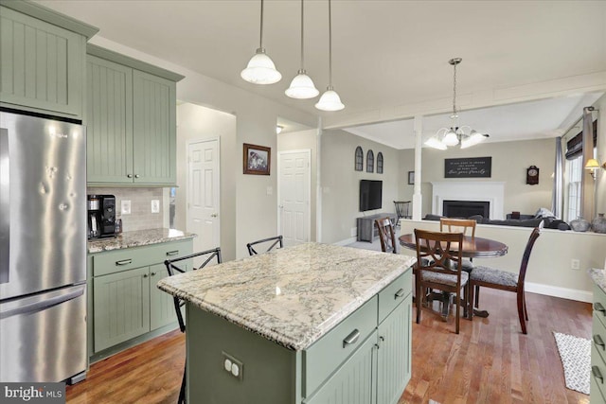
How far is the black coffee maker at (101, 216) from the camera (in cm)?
235.7
